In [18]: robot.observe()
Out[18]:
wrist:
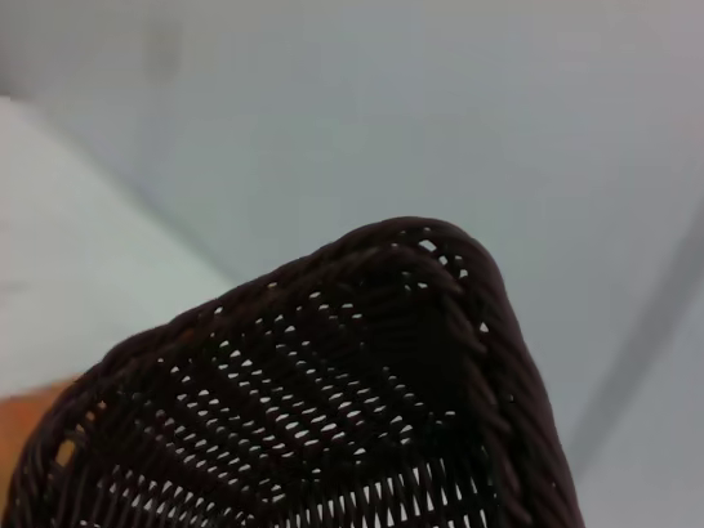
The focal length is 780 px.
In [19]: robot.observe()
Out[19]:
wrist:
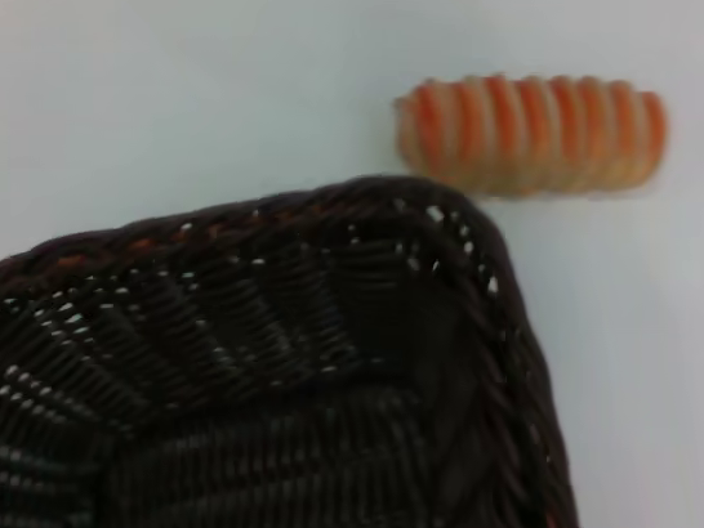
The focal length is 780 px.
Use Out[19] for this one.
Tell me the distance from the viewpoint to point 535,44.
Roughly 438mm from the viewpoint.
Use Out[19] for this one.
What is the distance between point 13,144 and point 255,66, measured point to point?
Just about 126mm.
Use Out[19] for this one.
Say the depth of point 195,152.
It's about 382mm away.
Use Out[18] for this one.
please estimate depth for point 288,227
Maybe 550mm.
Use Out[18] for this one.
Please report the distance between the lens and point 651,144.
365mm from the camera.
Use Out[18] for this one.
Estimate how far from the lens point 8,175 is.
Approximately 639mm.
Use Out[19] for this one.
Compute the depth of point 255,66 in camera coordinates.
Approximately 413mm.
